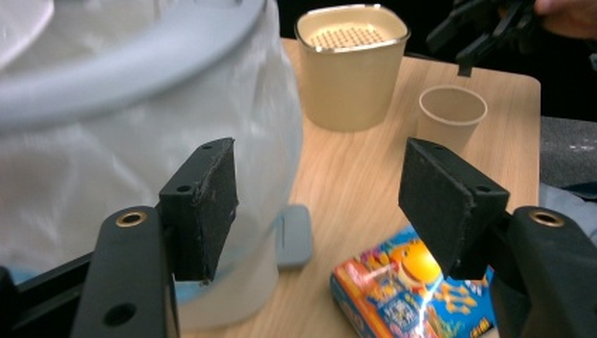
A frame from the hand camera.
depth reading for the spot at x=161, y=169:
12 centimetres
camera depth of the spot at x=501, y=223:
7 centimetres
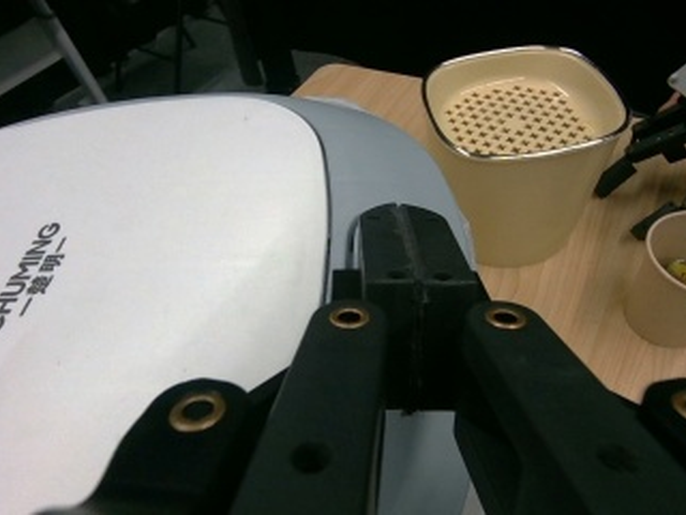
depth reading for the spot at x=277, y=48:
148 centimetres
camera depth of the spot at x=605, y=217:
42 centimetres
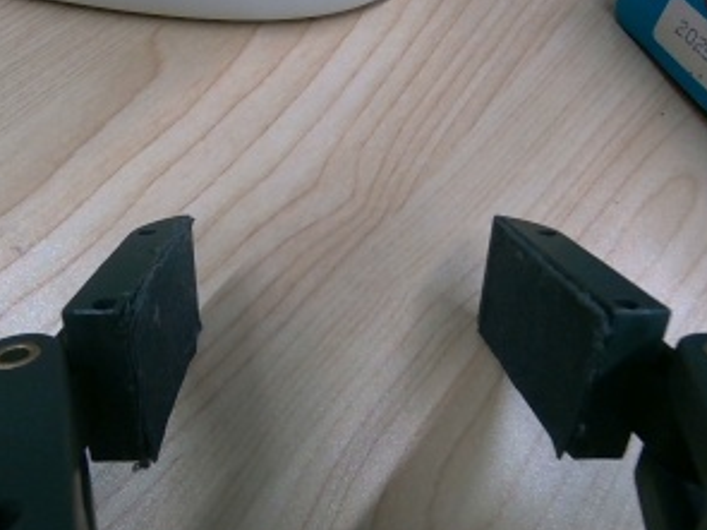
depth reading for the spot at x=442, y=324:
11 centimetres
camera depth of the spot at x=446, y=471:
10 centimetres
